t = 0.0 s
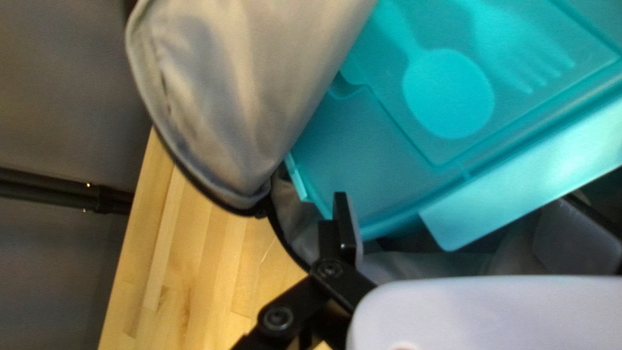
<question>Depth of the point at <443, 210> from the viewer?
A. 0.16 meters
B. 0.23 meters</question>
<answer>A</answer>
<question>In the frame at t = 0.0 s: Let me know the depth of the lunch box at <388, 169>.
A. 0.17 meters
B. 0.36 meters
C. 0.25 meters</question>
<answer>A</answer>
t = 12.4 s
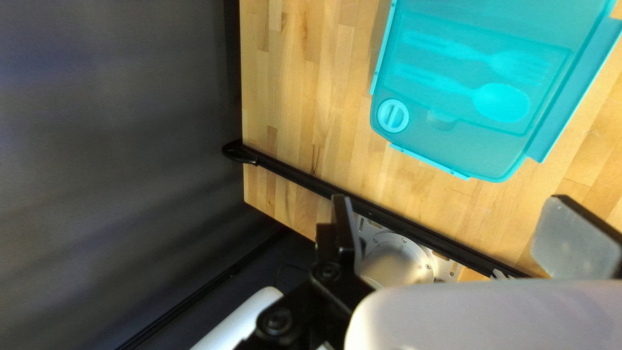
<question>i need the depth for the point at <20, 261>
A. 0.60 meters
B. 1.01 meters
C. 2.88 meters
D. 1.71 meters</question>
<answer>A</answer>
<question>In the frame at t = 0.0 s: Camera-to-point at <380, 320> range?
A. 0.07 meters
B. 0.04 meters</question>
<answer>A</answer>
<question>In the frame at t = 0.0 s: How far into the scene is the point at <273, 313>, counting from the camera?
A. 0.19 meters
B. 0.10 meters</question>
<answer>B</answer>
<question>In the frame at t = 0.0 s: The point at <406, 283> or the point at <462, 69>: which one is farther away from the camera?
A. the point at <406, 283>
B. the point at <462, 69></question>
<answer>B</answer>
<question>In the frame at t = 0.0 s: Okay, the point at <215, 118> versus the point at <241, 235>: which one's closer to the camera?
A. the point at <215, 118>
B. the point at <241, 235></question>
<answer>A</answer>
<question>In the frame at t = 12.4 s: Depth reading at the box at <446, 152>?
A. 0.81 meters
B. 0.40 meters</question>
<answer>B</answer>
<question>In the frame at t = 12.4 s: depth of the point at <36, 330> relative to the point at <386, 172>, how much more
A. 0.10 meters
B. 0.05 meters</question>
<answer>A</answer>
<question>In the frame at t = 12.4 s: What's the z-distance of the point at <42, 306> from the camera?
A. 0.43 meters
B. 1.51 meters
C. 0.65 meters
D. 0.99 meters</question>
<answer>C</answer>
